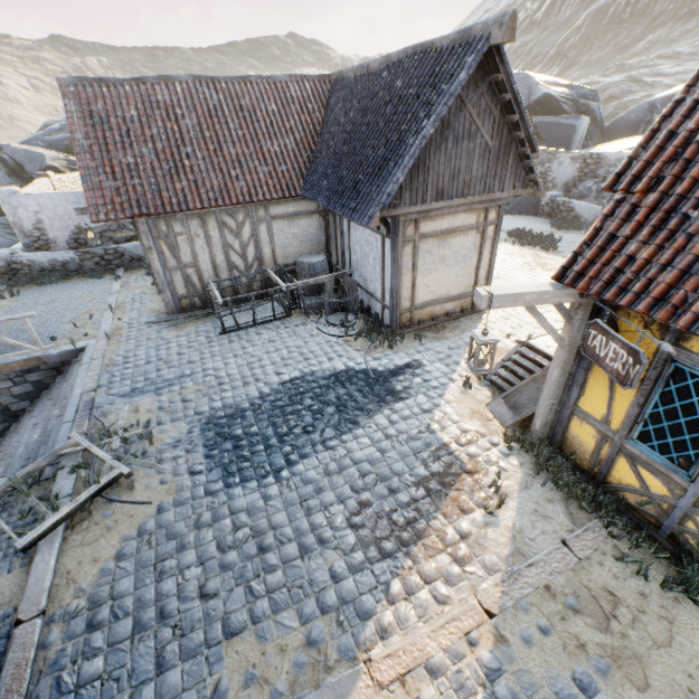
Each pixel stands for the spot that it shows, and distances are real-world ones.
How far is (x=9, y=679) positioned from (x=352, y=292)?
8857 millimetres

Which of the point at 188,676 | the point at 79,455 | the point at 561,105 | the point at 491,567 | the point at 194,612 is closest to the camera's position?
the point at 188,676

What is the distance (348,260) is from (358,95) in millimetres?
4365

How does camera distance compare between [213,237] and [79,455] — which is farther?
[213,237]

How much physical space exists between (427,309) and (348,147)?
15.2ft

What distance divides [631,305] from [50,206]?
1788 centimetres

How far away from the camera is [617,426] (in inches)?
188

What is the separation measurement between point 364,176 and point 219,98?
6.11 metres

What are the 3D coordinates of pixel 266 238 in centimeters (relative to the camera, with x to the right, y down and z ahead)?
(-250, -335, 1076)

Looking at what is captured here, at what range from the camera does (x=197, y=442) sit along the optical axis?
647cm

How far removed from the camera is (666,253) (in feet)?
12.4

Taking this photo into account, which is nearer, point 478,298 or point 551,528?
point 478,298

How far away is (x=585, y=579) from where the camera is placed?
14.2ft

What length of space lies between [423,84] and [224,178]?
5671 mm

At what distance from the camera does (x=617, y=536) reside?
4741mm

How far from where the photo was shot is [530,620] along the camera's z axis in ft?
13.2

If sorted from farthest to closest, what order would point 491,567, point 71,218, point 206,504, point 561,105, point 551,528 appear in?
point 561,105 → point 71,218 → point 206,504 → point 551,528 → point 491,567

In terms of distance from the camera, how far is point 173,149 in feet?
31.8

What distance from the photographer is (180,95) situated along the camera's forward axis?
10.2 m

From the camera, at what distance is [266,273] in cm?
1128

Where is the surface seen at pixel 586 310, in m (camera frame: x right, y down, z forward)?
(3.08, -0.51, 4.65)

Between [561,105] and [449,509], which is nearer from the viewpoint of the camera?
[449,509]

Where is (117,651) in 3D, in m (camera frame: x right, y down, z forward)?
(-2.54, 3.31, 3.94)
